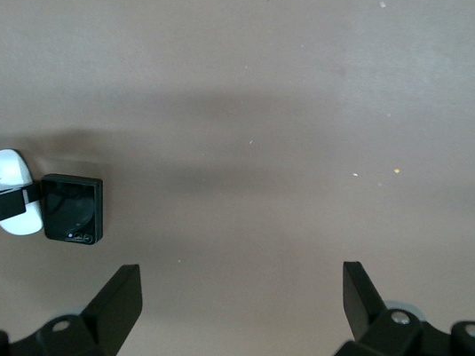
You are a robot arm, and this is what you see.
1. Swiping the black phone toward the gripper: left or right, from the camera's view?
Right
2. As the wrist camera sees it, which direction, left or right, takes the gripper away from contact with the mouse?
Right
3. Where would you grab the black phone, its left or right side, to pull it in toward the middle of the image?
Right
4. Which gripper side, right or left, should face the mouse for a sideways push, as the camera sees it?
Left
